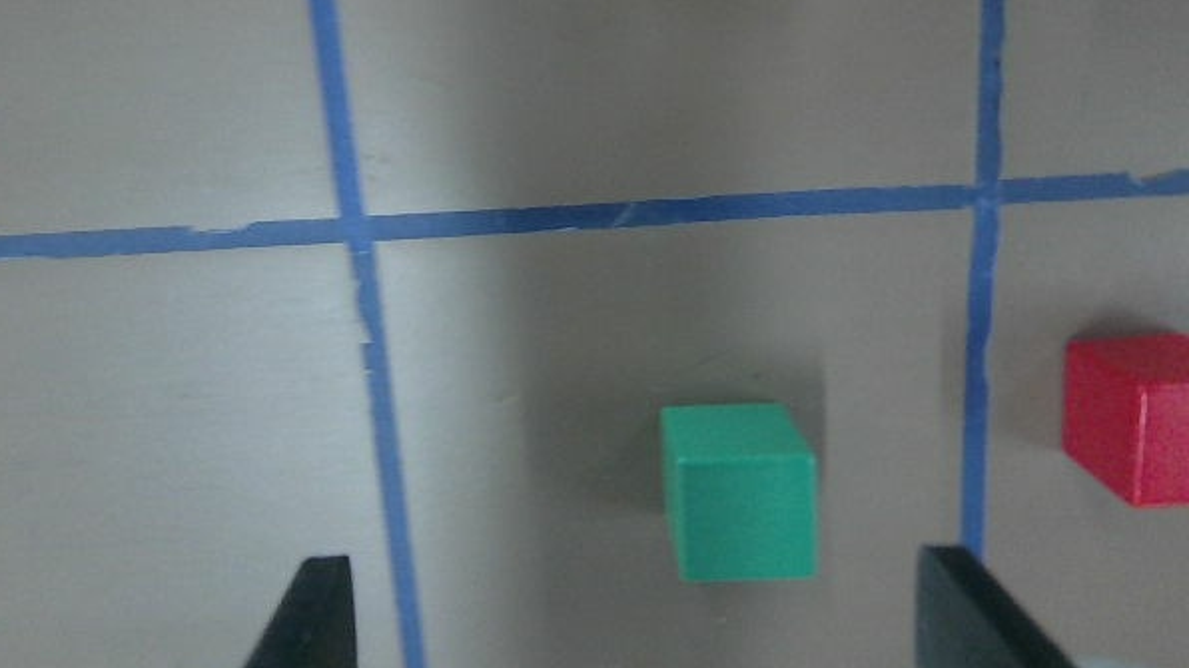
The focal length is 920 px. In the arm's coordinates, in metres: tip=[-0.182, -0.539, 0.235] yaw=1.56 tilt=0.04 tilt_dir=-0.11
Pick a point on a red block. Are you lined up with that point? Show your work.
Red block: at (1124, 381)
Going straight down, the gripper lands at: (590, 290)
Gap right in the picture: about 0.209 m
Gap up in the picture: about -0.034 m
Picture right, in the arm's axes = (cos(yaw), sin(yaw)) = (cos(1.56), sin(1.56)) = (0.011, 1.000)
Picture up, in the arm's axes = (-sin(yaw), cos(yaw)) = (-1.000, 0.011)
Move = gap right * picture right + gap up * picture up = 0.209 * (0.011, 1.000) + (-0.034) * (-1.000, 0.011) = (0.036, 0.209) m
Target = tip + move = (-0.182, -0.539) + (0.036, 0.209) = (-0.146, -0.330) m
Length of the move = sqrt(0.036^2 + 0.209^2) = 0.212 m
Lined up (within 0.02 m)? 0.212 >= 0.02, so no
